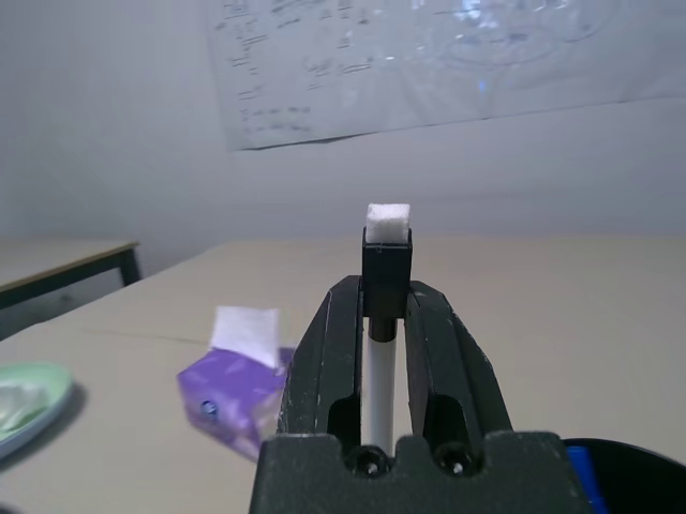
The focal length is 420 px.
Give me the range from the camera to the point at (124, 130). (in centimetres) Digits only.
169
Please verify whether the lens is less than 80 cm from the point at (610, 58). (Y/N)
N.
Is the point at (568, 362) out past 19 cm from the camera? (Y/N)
Y.
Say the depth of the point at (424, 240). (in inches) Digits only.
41
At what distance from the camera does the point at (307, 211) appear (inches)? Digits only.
61
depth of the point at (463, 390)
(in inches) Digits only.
3
